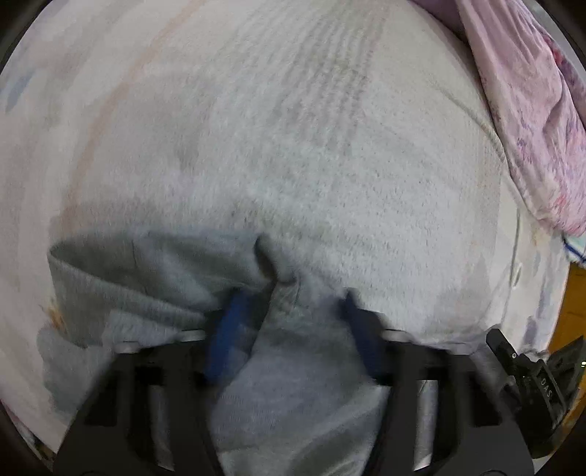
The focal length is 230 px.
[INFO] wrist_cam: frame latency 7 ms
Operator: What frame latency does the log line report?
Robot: 7 ms
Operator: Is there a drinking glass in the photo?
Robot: No, there isn't one.
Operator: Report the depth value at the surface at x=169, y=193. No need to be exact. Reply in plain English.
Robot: The surface at x=169, y=193 lies at roughly 0.10 m from the camera.
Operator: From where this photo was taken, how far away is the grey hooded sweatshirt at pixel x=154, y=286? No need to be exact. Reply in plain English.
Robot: The estimated depth of the grey hooded sweatshirt at pixel x=154, y=286 from the camera is 0.09 m.
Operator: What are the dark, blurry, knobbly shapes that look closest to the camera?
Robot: They are the fingers of the gripper.
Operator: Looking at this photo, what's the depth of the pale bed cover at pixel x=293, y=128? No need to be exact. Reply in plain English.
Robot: The pale bed cover at pixel x=293, y=128 lies at roughly 0.11 m from the camera.
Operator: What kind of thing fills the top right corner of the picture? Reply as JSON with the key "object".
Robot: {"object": "pinkish patterned fabric"}
